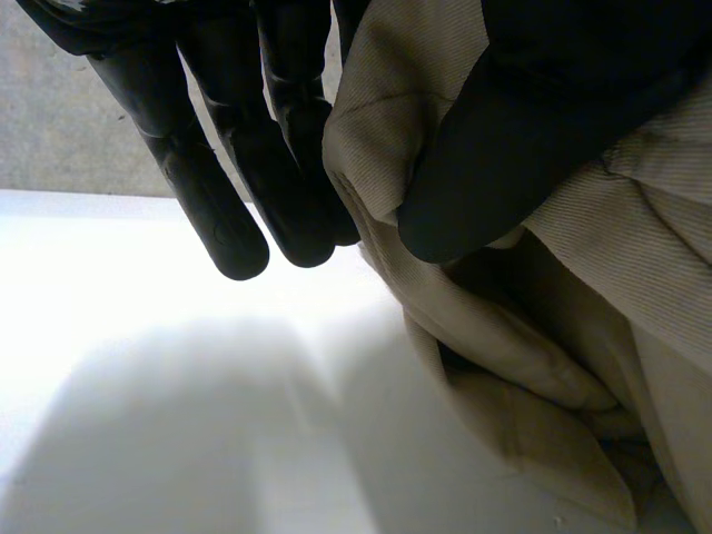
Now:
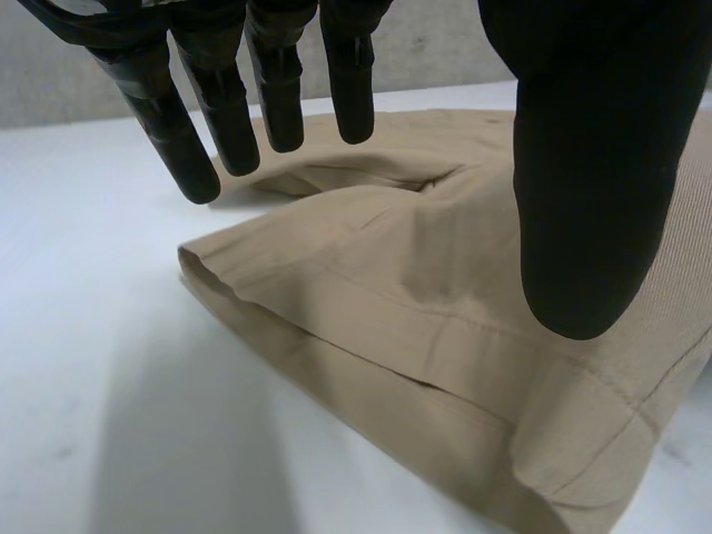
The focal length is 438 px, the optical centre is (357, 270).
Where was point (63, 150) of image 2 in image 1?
out of view
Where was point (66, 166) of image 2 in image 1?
out of view
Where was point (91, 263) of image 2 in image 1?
out of view
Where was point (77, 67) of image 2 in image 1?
[36, 133]
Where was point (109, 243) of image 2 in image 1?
out of view
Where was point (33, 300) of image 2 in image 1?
out of view
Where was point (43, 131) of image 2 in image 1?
out of view
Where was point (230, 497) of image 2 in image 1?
out of view
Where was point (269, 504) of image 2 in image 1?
out of view
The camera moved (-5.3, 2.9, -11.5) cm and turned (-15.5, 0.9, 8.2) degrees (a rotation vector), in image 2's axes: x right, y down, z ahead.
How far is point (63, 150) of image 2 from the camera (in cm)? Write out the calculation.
Match in image 1: out of view, so can't triangulate
Estimated depth ≈ 54.4 cm
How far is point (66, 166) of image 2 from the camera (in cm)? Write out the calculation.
Match in image 1: out of view, so can't triangulate
Estimated depth ≈ 51.8 cm
